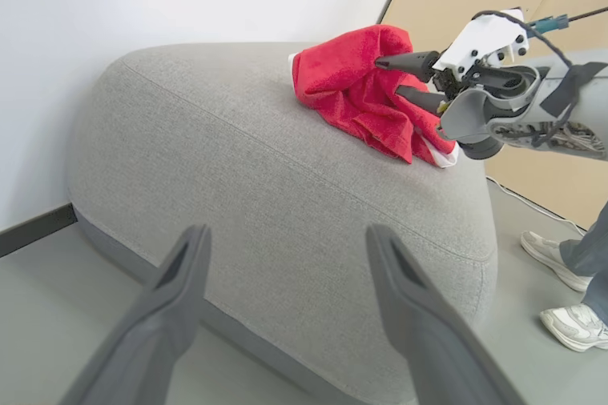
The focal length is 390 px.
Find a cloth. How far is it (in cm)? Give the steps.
Position in the image: (344, 89)
Edge pixels: (339, 36), (391, 156)
Apparent size = √((391 − 339)² + (156 − 36)²) = 131 px
Actual size ≈ 14.9 cm
Distance = focal length × actual size / apparent size = 390 × 14.9 / 131 = 44.4 cm
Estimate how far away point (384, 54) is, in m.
0.431
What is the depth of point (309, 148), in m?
0.432
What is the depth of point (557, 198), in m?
1.616
